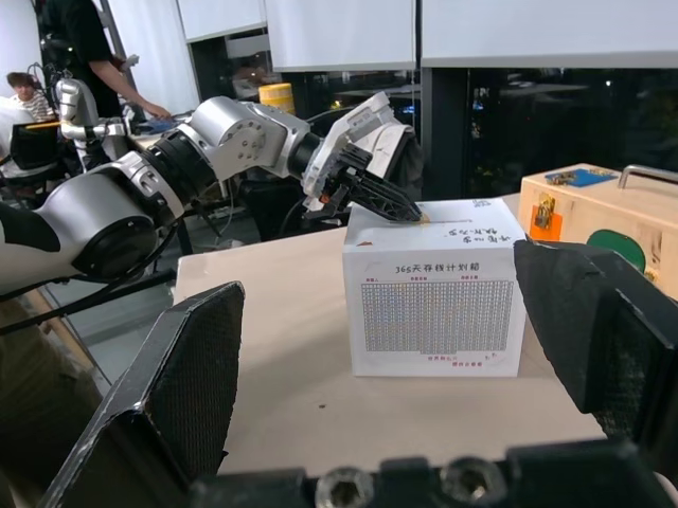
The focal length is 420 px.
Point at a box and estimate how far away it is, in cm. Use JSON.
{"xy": [434, 301], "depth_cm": 37.5}
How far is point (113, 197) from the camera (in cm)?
33.4
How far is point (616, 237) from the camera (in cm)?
45.3
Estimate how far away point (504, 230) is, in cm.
36.8
